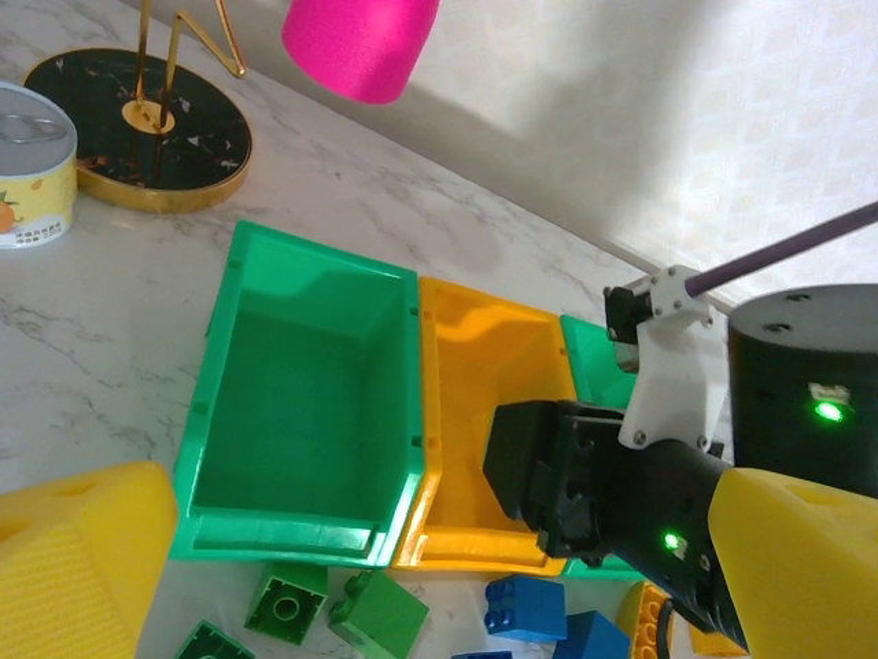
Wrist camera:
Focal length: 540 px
1. Which side should I shove the green brick located at (291,593) from, left or right, so it slides out of the frame across the closer side edge?
A) left
B) right
B
2. With 12 o'clock as straight ahead, which is closer to the direction of the green brick located at (291,593) for a viewer at the camera looking where it looks: 3 o'clock or 9 o'clock?
A) 3 o'clock
B) 9 o'clock
B
